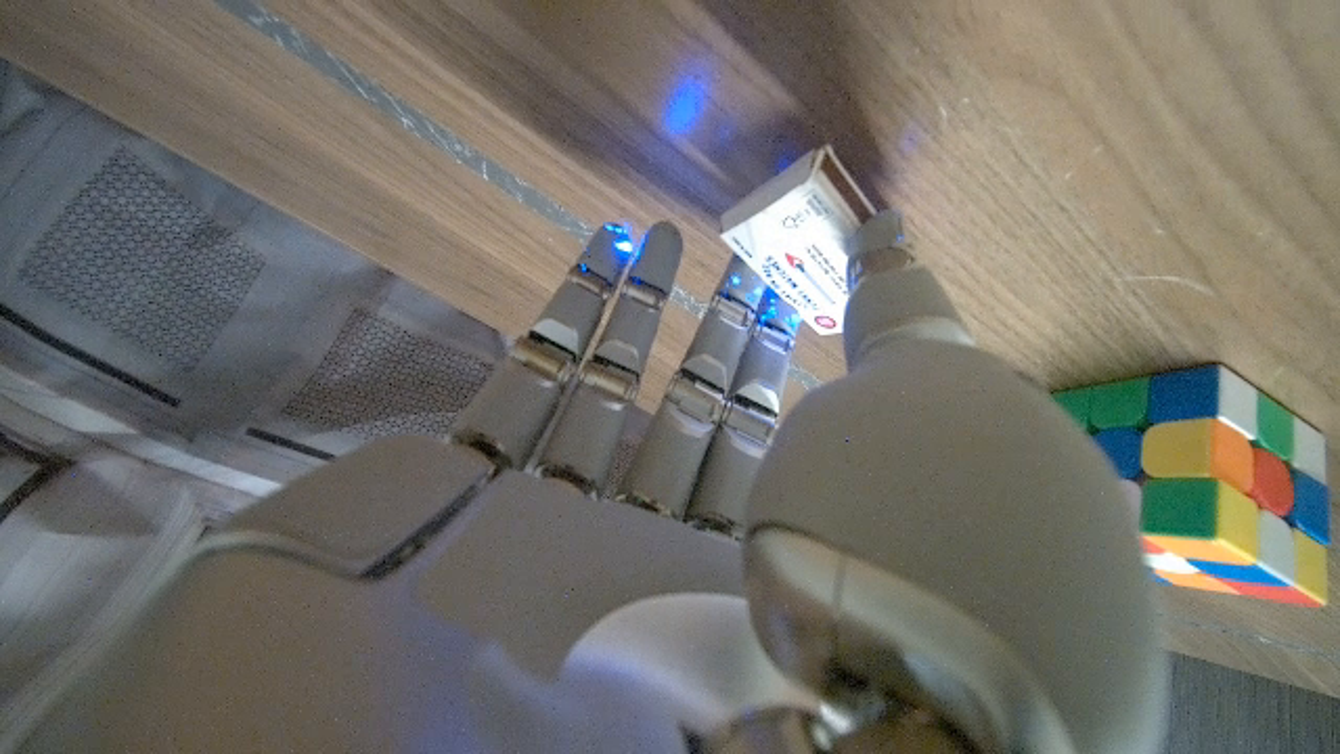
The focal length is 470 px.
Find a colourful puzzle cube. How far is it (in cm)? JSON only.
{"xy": [1217, 457], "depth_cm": 14.3}
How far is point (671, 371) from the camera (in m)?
0.365
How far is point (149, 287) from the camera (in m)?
0.358
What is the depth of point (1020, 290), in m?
0.156
